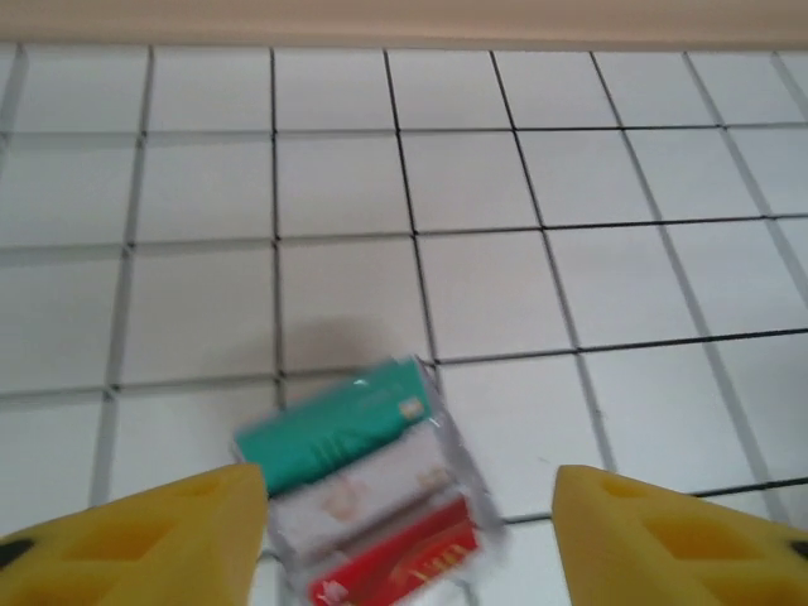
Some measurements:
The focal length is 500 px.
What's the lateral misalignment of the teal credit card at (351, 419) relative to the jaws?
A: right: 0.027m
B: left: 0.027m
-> B
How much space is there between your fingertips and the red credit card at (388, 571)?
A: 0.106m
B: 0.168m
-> B
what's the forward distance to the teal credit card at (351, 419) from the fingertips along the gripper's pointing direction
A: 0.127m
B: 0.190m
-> A
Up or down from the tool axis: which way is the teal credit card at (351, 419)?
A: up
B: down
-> B
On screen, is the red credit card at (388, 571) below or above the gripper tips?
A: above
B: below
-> B
